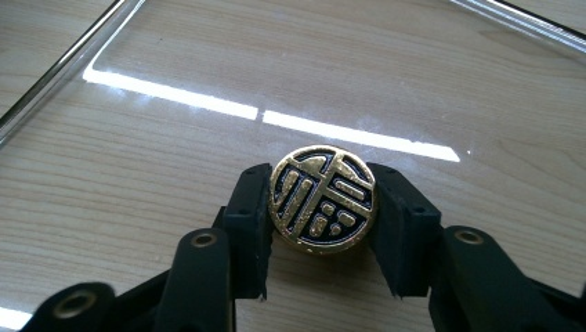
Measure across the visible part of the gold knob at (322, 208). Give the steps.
Physical size ≈ 3.0 cm
Endpoints: (322, 145), (322, 253)
Apparent size = 253 − 145 = 108 px
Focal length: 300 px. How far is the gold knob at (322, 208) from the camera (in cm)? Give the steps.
Distance = focal length × physical size / apparent size = 300 × 3.0 / 108 = 8.3 cm
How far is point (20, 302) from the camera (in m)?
0.106
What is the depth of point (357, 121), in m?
0.128
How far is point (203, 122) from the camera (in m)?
0.127
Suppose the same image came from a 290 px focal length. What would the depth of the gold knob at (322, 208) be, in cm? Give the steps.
Distance = focal length × physical size / apparent size = 290 × 3.0 / 108 = 8.1 cm
